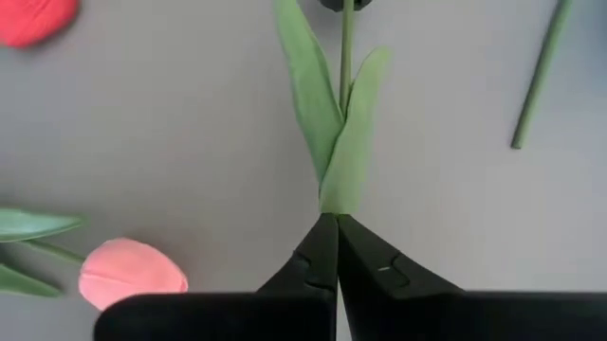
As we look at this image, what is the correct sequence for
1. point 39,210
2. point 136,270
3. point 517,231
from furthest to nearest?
point 517,231, point 39,210, point 136,270

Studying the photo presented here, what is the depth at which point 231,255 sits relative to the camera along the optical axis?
162 millimetres

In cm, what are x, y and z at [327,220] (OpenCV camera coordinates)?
(0.7, 1.5, 9.7)

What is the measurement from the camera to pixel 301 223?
166mm

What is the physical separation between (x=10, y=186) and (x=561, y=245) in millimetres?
303

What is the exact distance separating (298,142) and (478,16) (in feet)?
0.428

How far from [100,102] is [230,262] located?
0.108 metres

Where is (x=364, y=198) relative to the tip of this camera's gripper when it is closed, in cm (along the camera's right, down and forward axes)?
(2.3, -0.4, 6.1)

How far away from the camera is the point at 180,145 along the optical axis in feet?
0.531

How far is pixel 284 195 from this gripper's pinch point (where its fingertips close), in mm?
61

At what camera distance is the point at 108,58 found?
160mm

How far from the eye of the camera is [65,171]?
156mm

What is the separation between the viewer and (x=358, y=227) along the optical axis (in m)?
0.091

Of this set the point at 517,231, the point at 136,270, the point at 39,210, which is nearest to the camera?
the point at 136,270

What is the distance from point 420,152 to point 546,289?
11.0cm

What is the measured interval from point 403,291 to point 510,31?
0.635ft

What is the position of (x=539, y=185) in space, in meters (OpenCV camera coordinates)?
(0.138, 0.008, 0.179)

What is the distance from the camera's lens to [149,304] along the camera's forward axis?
1.35 inches

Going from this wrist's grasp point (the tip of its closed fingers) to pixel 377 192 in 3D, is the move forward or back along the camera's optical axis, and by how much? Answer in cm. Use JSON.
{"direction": "forward", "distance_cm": 6.2}

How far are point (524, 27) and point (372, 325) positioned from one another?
0.203 meters

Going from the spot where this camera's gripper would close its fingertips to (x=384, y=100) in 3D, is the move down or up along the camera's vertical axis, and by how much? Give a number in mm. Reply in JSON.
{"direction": "up", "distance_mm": 59}

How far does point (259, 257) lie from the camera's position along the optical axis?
164 millimetres

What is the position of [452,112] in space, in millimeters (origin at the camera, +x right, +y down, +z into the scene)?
(85, -35, 176)

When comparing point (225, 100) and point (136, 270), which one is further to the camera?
point (225, 100)

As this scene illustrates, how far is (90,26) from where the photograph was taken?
0.160m

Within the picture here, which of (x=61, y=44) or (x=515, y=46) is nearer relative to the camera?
(x=61, y=44)

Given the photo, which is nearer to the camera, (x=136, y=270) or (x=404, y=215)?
(x=136, y=270)
